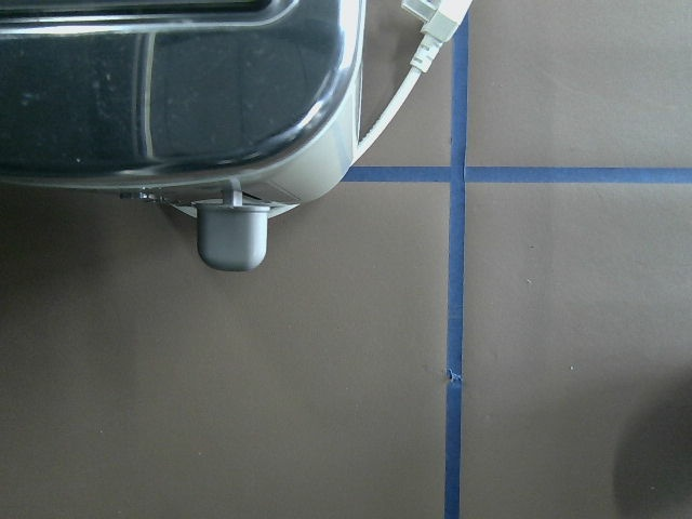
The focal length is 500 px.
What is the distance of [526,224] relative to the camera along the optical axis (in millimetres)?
328

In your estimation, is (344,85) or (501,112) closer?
(344,85)

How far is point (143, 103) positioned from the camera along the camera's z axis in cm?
14.7

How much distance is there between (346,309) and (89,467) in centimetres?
20.7

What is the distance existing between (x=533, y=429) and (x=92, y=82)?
31.9 cm

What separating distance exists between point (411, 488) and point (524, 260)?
0.559ft

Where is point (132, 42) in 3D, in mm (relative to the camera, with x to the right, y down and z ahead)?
(-62, -64, 145)

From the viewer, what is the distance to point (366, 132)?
325mm

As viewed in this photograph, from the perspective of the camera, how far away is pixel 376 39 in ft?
1.054

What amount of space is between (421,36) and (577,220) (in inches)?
6.12

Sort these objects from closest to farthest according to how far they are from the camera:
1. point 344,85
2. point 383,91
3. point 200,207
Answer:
point 344,85, point 200,207, point 383,91

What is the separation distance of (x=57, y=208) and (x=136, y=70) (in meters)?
0.229

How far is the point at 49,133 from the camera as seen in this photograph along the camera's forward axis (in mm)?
148

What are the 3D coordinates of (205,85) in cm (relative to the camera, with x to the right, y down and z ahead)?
(-4.1, -5.2, 14.7)

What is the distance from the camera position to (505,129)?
1.065 feet

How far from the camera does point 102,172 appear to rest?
15.2 centimetres

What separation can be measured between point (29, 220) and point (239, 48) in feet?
0.862

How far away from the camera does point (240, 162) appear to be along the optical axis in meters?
0.153

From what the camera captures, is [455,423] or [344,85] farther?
[455,423]

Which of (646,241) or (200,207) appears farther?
(646,241)

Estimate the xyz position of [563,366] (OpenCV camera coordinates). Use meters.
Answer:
(0.144, 0.068, 0.332)

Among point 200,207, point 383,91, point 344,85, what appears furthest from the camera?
point 383,91

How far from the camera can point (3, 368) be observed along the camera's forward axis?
0.340 meters
